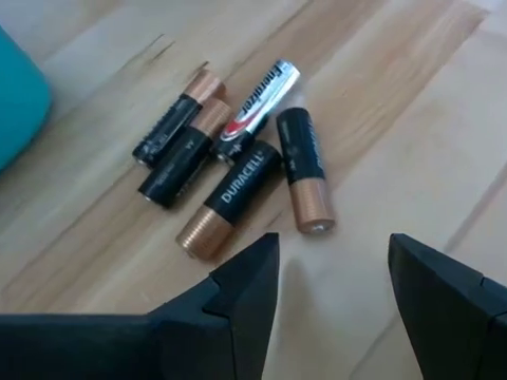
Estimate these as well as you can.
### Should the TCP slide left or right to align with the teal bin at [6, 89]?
left

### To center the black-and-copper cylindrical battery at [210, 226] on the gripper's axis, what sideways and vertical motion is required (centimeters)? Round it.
left 4 centimeters and up 0 centimeters

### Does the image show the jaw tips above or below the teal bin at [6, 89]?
below

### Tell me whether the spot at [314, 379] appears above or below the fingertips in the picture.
below

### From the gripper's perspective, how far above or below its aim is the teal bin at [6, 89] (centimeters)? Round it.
up 5 centimeters

